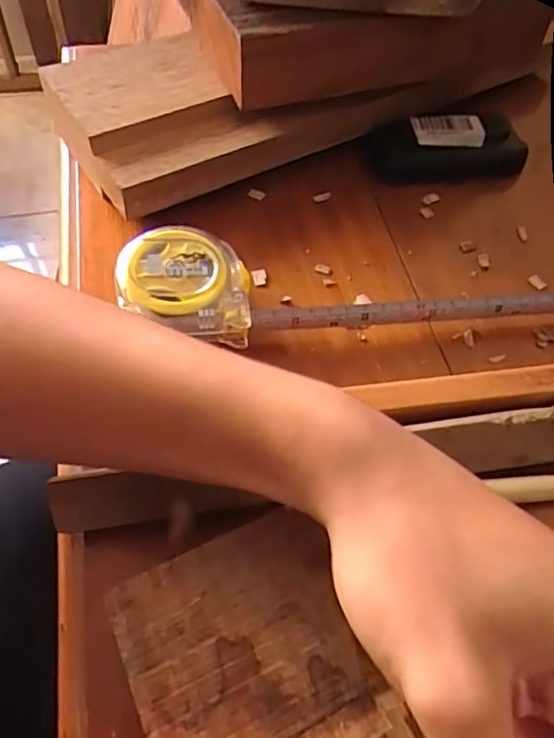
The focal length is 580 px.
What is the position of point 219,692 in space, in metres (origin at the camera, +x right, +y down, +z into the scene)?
(-0.019, 0.109, 0.197)

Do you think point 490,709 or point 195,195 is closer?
point 490,709

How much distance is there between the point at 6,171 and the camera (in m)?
1.514

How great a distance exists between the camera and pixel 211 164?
36.3 cm

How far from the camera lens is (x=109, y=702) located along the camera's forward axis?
22.7cm

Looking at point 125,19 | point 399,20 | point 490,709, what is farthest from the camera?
point 125,19

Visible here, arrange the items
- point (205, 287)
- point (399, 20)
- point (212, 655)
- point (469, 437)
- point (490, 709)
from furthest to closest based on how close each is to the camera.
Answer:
point (399, 20) > point (205, 287) > point (469, 437) > point (212, 655) > point (490, 709)

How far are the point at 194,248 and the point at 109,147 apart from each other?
0.333ft

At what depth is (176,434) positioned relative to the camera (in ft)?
0.652

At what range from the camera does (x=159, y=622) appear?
208 mm

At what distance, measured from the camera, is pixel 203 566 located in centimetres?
22.0

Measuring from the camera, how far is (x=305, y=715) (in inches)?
7.64

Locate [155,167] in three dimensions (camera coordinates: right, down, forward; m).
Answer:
(-0.073, -0.121, 0.350)

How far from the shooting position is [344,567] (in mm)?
169

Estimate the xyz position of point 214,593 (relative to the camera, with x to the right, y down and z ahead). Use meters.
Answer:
(-0.023, 0.083, 0.215)

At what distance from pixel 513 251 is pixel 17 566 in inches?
14.23

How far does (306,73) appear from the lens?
0.346m

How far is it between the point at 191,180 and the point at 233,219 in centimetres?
3.7

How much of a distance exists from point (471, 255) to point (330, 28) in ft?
0.512

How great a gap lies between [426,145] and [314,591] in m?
0.303

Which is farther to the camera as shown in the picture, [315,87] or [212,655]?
[315,87]

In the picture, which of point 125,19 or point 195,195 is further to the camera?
point 125,19

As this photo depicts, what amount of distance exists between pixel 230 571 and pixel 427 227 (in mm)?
259
